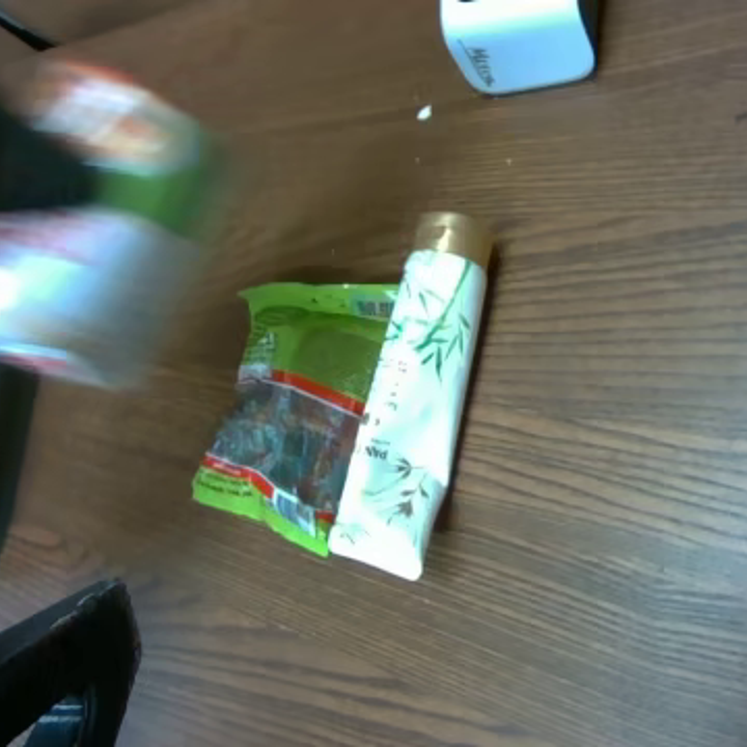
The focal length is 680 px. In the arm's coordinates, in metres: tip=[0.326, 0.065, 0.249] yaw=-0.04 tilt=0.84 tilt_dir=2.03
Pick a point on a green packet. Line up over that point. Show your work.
Green packet: at (272, 467)
Where the gripper would land: (720, 582)
Gap right in the image ≈ -0.263 m
Gap up in the image ≈ 0.067 m
Image right, in the arm's axes = (cos(yaw), sin(yaw)) = (cos(-0.04), sin(-0.04)) = (0.999, -0.040)
Image up, in the arm's axes = (-sin(yaw), cos(yaw)) = (0.040, 0.999)
Move = gap right × image right + gap up × image up = -0.263 × (0.999, -0.040) + 0.067 × (0.040, 0.999) = (-0.260, 0.077) m
Target = tip + move = (0.326, 0.065) + (-0.260, 0.077) = (0.066, 0.142) m
Length of the move = √((-0.260)² + 0.077²) = 0.271 m
Already lined up (within 0.02 m)? 0.271 ≥ 0.02, so no
